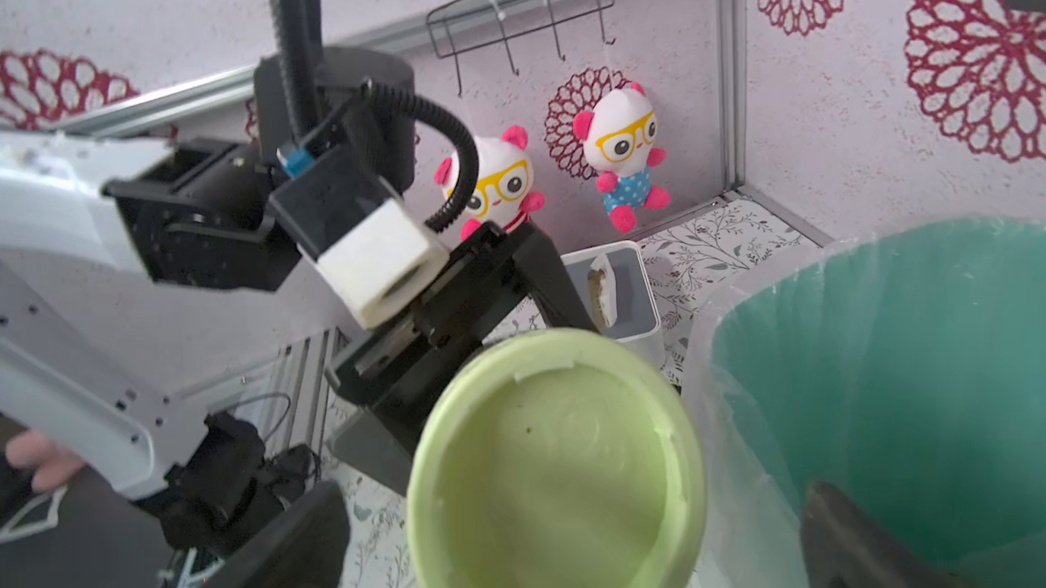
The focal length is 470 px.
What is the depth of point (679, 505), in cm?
11.6
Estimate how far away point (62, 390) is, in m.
0.336
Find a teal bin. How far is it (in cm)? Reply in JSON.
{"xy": [981, 369], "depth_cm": 27.7}
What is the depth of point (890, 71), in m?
0.524
